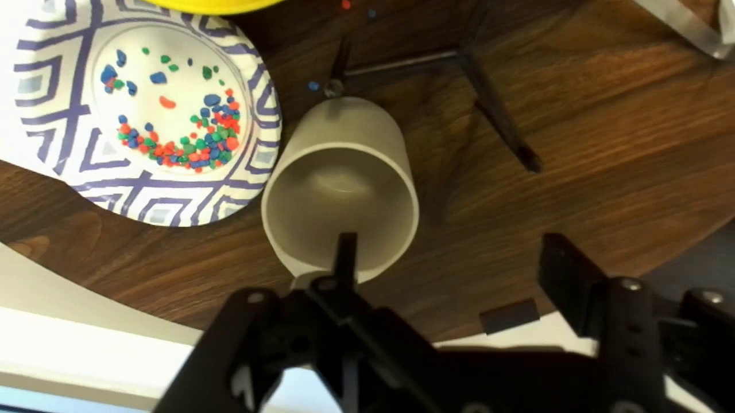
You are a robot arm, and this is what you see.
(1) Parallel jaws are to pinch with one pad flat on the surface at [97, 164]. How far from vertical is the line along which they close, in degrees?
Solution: 65
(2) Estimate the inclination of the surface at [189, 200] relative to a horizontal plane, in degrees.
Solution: 62
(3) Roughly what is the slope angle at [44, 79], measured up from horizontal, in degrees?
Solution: 61
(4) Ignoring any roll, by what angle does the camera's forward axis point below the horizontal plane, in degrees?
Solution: 62
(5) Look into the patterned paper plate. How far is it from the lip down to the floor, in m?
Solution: 0.034
